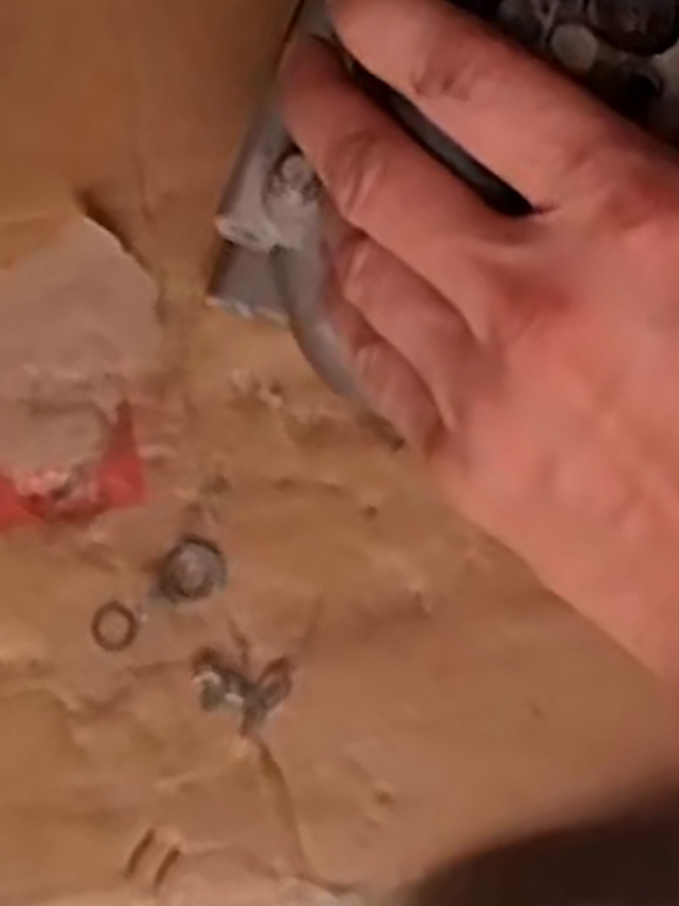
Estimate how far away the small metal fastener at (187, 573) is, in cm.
45.3
